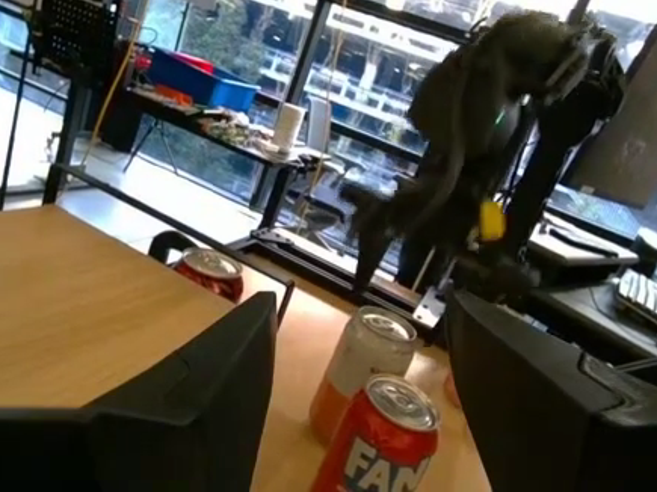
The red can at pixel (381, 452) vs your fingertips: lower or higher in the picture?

lower

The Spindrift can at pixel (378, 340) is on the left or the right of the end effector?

right

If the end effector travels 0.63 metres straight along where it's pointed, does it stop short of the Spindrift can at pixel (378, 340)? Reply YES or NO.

NO

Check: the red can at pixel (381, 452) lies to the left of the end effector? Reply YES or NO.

NO

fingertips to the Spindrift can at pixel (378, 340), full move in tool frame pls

1.7 inches right / 7.0 inches down / 10.2 inches forward

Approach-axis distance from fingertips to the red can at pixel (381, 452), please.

5.6 inches

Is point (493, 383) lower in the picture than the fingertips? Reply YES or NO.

YES

